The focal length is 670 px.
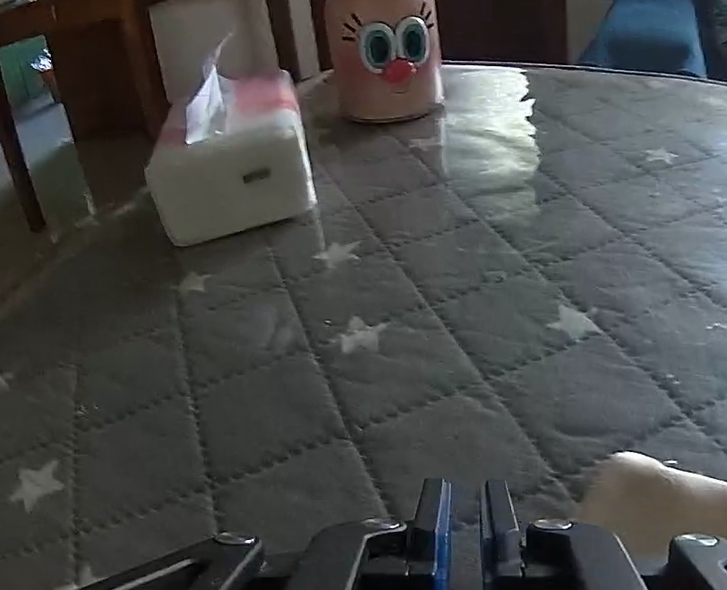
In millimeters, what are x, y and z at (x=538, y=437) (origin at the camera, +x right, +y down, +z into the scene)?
(59, 49, 218)

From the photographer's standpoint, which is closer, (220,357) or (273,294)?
(220,357)

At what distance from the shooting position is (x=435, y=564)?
10.1 centimetres

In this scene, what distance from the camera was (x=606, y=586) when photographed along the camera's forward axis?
3.01 inches

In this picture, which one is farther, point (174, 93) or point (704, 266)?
point (174, 93)

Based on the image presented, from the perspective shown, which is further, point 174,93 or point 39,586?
point 174,93

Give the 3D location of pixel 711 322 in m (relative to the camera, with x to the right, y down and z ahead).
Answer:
(0.144, 0.010, 0.251)

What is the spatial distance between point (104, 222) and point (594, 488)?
36.0cm

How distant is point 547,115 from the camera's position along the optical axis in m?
0.462

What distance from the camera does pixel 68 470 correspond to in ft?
0.792

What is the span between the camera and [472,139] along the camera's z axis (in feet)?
1.440

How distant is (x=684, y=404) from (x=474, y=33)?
213.5 centimetres

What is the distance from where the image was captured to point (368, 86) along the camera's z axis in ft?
1.552

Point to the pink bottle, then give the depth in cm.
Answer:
(382,40), 45.1 cm

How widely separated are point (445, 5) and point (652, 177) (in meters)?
1.996

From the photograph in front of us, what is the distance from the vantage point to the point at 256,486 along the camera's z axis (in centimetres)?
22.1

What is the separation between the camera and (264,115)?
362mm

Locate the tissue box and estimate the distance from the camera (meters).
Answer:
(233, 179), 0.359 meters

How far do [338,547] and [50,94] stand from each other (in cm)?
435.9
